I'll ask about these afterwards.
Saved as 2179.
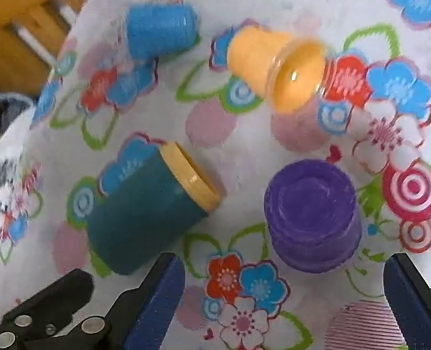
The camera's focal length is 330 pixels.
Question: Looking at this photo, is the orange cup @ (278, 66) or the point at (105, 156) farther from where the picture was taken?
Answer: The point at (105, 156)

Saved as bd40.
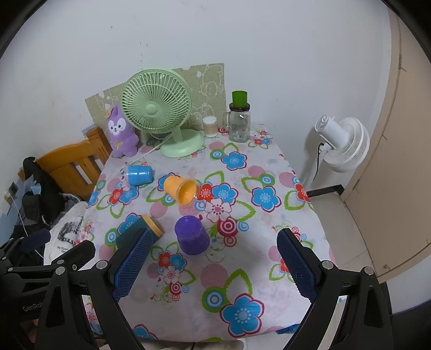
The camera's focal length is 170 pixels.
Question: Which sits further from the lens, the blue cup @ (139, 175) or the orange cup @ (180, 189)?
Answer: The blue cup

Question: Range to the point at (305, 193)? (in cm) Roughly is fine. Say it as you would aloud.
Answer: Forty-two centimetres

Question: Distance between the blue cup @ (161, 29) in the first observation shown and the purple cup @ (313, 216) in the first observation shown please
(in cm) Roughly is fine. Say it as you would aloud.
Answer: Twenty-seven centimetres

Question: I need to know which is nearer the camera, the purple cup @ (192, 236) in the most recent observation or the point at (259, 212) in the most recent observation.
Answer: The purple cup @ (192, 236) in the most recent observation

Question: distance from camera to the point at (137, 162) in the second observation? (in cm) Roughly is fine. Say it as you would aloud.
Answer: Fifty-nine centimetres

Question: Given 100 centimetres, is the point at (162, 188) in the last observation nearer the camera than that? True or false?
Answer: True

